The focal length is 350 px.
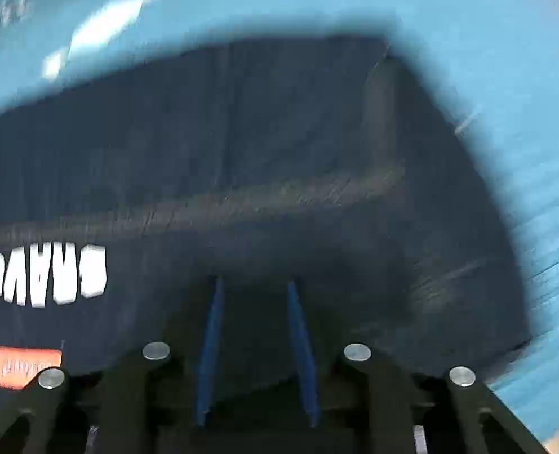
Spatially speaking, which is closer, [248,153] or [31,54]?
[248,153]

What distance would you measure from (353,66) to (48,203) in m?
0.267

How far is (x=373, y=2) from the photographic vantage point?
30.2 cm

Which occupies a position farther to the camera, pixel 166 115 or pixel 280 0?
pixel 280 0

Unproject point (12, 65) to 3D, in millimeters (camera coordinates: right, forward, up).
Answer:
(-373, 339, 221)

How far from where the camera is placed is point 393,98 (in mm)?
235

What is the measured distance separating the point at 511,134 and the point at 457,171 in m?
0.083

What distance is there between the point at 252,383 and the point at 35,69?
1.425ft

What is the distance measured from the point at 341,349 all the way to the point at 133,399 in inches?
2.06

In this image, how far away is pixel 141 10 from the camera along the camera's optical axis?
338 millimetres

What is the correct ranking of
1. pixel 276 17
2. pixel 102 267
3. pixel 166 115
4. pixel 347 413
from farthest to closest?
1. pixel 276 17
2. pixel 166 115
3. pixel 102 267
4. pixel 347 413

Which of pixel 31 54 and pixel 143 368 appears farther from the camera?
pixel 31 54

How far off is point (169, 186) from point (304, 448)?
18.1cm

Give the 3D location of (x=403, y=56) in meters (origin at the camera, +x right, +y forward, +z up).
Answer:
(0.110, 0.260, 0.144)

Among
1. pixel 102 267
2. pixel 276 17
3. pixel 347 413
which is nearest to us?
pixel 347 413

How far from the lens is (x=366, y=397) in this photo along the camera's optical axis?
0.229 ft

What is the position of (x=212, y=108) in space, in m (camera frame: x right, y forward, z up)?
(-0.050, 0.245, 0.088)

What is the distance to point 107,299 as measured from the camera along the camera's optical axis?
19.3 cm

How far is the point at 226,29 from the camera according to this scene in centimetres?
30.3

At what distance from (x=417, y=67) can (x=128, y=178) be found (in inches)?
9.82

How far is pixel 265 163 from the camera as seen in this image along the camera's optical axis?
0.735 feet

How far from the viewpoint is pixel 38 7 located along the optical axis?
0.401 meters

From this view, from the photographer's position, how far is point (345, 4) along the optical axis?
30.4cm
